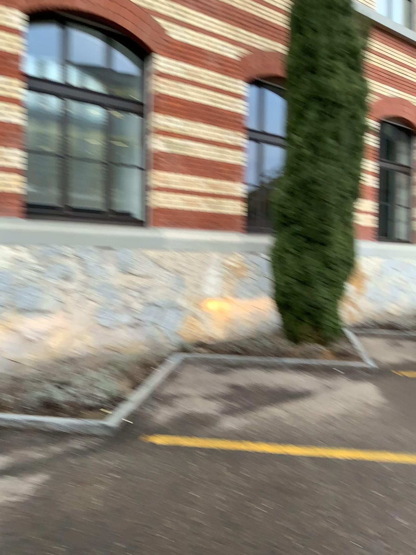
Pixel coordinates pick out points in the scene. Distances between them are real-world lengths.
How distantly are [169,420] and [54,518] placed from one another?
148cm

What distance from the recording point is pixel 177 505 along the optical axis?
2514 mm

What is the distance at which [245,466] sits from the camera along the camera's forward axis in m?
3.00

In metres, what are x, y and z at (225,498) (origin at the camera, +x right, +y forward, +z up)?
(0.10, 2.61, -1.29)

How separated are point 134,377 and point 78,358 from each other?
738 mm

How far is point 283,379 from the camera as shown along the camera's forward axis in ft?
15.6

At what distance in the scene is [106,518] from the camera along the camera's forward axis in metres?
2.36

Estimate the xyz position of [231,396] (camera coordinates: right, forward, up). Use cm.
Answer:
(24, 437, -119)

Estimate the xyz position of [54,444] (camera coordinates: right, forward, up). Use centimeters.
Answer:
(-111, 334, -126)

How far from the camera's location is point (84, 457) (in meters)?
3.16

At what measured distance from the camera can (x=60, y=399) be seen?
12.6 ft

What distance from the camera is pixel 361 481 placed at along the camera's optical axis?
2824mm

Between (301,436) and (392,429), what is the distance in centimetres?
86

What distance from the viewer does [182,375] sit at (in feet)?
15.7

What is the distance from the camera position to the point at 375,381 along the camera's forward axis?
4820mm
